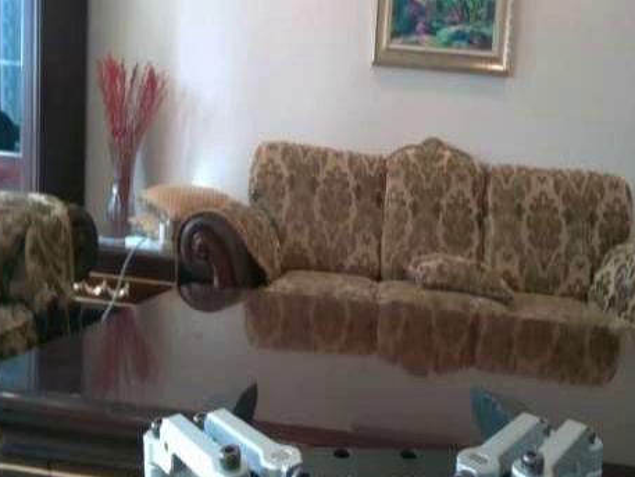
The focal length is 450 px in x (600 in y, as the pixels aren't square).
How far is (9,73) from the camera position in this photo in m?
2.587

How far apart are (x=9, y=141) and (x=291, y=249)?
166.3 centimetres

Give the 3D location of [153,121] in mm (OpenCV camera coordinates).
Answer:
(-1027, -551, 2890)

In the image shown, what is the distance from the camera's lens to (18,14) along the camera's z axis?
2558mm

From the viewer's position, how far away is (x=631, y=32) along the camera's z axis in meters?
2.515

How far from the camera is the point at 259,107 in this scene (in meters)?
2.801

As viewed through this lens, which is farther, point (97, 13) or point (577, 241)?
point (97, 13)

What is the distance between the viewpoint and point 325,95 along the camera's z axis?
2.748 meters

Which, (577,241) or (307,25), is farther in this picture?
(307,25)

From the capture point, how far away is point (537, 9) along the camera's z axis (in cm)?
257.4

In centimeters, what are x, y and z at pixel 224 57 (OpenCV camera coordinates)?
(-56.9, -83.5, 281.2)

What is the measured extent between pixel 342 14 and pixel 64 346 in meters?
2.289

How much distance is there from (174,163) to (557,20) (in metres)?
2.407

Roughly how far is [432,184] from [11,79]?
236.2 centimetres

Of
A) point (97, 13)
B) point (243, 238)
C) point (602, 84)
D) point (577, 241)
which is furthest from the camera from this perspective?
point (97, 13)

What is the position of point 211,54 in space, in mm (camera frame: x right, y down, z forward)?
(-648, -850, 2822)

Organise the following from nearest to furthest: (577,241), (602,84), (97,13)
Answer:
(577,241) → (602,84) → (97,13)

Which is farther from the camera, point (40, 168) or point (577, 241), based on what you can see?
point (40, 168)

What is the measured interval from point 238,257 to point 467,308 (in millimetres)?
949

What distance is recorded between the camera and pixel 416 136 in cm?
269.2

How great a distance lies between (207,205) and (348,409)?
6.030 feet

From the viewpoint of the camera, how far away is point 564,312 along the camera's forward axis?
1.828 metres

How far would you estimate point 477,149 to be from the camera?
8.691ft
